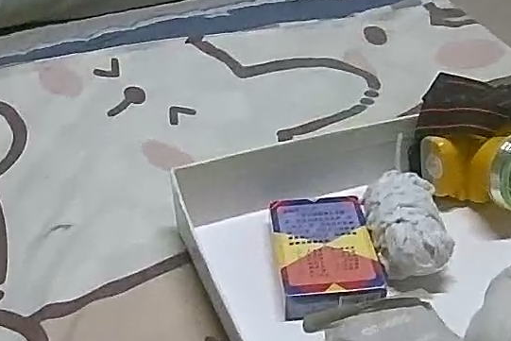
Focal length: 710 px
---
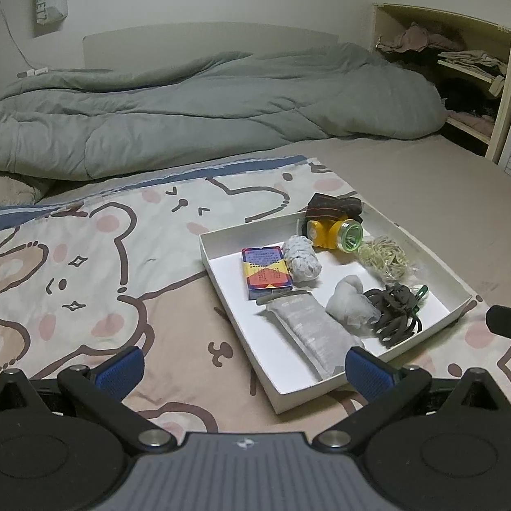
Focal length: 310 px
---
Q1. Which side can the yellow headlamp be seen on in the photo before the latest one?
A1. right

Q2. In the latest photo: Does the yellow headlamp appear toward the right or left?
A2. right

